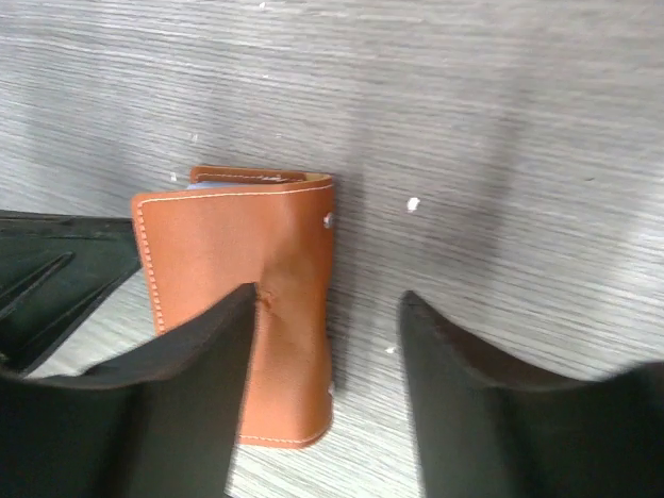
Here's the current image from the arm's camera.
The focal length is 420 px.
How far does pixel [45, 336] lie from the point of view of this shot (centimetres)? A rough figure will do.
=> 16cm
Pixel [523, 253] closer than pixel [221, 14]?
=> yes
Pixel [45, 336] from pixel [138, 443], distance (centimetres)? A rough figure will do.
=> 13cm
Taking depth into account, what's the distance between pixel [221, 14] and pixel [276, 209] (centimetres)? A rough figure will do.
=> 9cm
If I'm looking through this camera, how far away is pixel [617, 178] (centimetres)? A rough figure will do.
=> 13cm
I want to know how far pixel [518, 385] is from the camera. Give it in centimetres. A rough figure will do.
=> 6cm
Could you estimate how far pixel [138, 443] is from the camera (centimetres)? A rough figure will do.
=> 6cm
